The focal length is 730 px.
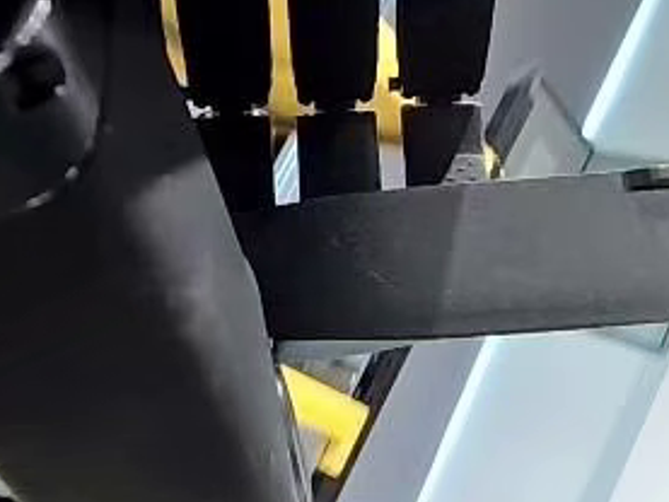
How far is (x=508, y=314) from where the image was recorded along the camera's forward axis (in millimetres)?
103

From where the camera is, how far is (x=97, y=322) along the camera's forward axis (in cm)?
5.9

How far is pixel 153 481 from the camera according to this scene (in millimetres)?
73

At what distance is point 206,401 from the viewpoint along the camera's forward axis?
2.70 inches

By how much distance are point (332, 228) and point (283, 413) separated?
30mm

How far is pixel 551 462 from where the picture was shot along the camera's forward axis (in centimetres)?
199.7

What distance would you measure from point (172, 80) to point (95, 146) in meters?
0.013

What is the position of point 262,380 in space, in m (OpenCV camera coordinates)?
(-0.008, 0.013, 0.076)

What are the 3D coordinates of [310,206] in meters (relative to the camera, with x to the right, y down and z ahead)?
(-0.004, -0.007, 0.105)

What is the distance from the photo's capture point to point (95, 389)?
0.208ft

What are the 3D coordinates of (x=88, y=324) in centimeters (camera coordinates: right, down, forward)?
(-2.0, 0.6, 5.9)

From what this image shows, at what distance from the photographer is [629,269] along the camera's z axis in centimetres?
10.5

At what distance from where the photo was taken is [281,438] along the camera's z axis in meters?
0.082

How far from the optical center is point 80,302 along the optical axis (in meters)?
0.058

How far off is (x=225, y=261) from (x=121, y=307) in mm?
13
